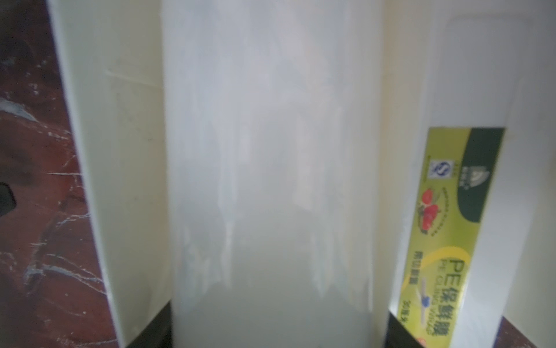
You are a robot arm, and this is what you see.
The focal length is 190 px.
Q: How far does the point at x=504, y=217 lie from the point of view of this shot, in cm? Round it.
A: around 9 centimetres
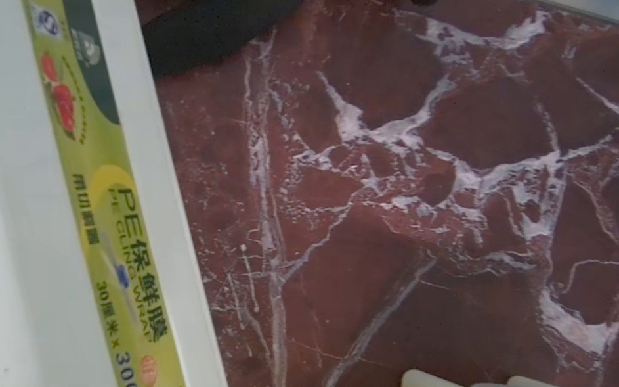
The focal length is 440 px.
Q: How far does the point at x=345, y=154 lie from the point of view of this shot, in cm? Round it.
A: around 28 centimetres
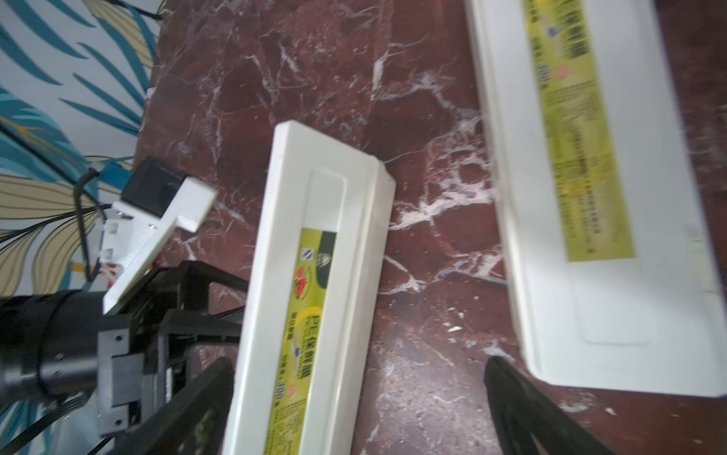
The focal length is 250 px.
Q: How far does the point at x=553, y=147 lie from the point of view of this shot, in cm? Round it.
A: around 15 centimetres
